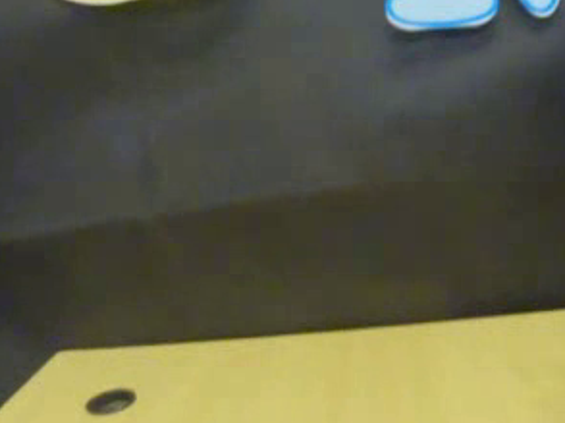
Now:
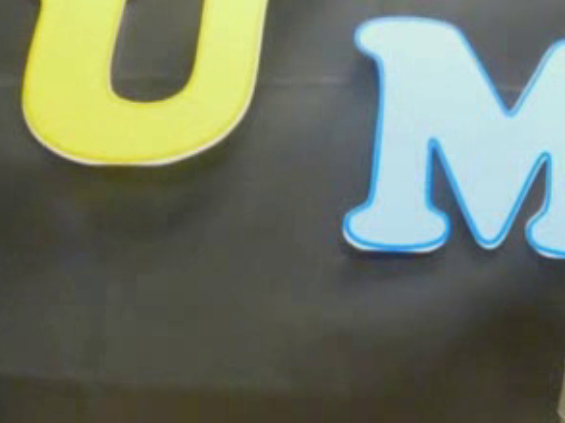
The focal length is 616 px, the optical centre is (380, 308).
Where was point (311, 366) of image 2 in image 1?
[379, 167]
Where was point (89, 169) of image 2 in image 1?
[114, 8]
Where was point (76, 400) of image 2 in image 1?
[139, 245]
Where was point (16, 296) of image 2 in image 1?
[60, 151]
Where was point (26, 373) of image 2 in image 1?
[82, 228]
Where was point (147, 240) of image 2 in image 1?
[186, 66]
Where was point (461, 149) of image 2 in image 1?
out of view
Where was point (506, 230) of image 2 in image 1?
out of view
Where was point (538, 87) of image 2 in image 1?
out of view
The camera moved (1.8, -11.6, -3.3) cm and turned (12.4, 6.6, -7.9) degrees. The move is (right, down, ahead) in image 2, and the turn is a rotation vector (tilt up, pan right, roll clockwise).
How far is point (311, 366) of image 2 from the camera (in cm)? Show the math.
Same point in image 1: (379, 167)
Lens distortion: too large to triangulate
Depth ≈ 75.2 cm
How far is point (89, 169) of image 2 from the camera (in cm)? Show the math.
Same point in image 1: (114, 8)
Lens distortion: too large to triangulate
Depth ≈ 68.1 cm
